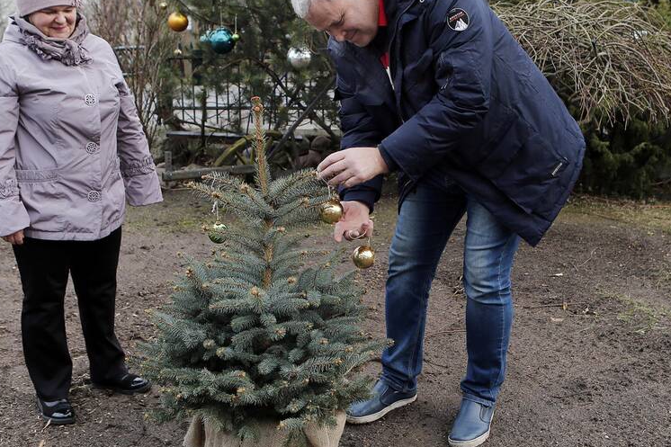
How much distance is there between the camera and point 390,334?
2.89 metres

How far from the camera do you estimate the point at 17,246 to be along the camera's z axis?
2.70m

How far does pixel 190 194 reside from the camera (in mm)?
6882

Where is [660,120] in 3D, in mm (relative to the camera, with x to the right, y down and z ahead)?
(2473, -788, 5526)

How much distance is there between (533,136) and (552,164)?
123 millimetres

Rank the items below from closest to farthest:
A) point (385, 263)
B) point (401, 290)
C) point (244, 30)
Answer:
point (401, 290) → point (385, 263) → point (244, 30)

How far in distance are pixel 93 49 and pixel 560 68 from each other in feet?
11.3

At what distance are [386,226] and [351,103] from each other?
131 inches

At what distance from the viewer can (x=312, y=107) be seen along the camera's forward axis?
6391 millimetres

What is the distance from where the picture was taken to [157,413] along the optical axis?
2.28 m

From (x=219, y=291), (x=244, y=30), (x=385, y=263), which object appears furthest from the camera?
(x=244, y=30)

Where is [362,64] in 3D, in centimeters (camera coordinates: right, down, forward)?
(9, -55, 248)

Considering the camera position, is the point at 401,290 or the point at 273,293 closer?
the point at 273,293

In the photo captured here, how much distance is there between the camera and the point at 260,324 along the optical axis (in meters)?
2.22

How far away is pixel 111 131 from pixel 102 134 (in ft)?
0.31

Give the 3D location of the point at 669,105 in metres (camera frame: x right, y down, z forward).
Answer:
(2.40, -0.85, 5.21)

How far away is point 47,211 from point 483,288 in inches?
63.2

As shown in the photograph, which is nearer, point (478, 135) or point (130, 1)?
point (478, 135)

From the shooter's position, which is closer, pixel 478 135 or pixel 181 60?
pixel 478 135

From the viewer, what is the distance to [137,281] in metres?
4.60

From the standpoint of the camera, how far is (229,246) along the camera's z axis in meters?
2.41

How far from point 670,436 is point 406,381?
1.01 metres

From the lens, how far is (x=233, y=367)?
7.11 ft
